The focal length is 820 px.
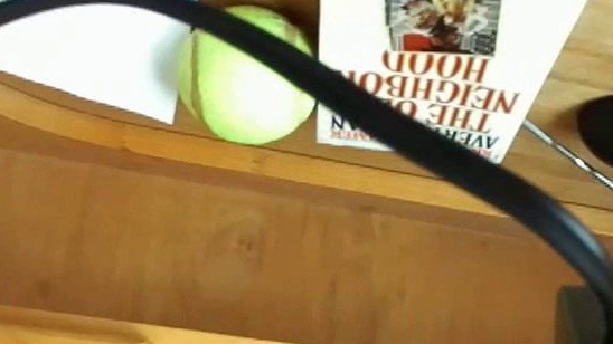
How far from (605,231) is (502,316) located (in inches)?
3.72

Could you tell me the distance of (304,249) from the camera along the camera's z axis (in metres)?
0.56

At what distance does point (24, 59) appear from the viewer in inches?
16.68

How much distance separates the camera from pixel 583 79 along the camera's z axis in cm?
40.3

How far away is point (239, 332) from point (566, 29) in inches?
12.09

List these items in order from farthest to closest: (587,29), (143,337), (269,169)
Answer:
(269,169), (143,337), (587,29)

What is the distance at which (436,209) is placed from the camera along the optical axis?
554mm

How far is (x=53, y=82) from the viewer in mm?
429

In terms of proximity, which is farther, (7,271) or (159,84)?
(7,271)

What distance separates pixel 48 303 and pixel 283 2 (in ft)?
0.90

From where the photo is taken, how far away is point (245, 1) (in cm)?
39.7

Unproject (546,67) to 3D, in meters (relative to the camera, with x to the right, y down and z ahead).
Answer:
(0.108, -0.048, 0.364)

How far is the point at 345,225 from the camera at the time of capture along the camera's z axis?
1.867 feet

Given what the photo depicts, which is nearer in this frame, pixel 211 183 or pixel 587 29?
pixel 587 29

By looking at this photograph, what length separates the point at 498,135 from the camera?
42.5 cm

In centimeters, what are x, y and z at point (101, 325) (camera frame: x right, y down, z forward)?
(-9.5, 7.3, 40.7)

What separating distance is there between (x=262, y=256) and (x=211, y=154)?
75mm

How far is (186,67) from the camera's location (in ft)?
1.25

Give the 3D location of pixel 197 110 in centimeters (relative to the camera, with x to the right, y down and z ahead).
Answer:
(-4.7, -2.7, 38.7)

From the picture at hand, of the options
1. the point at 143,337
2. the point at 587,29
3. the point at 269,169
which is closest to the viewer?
the point at 587,29

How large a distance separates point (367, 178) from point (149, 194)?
0.14 metres

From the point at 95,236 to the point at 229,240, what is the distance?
0.08 meters
